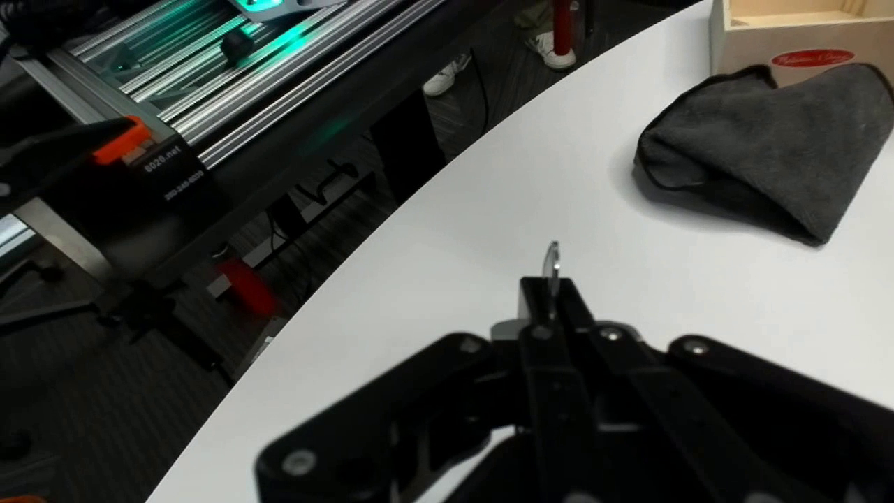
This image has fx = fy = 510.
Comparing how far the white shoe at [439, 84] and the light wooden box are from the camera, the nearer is the light wooden box.
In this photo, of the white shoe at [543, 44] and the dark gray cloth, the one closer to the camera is the dark gray cloth.
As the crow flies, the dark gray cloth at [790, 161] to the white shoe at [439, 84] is 167.2 cm.
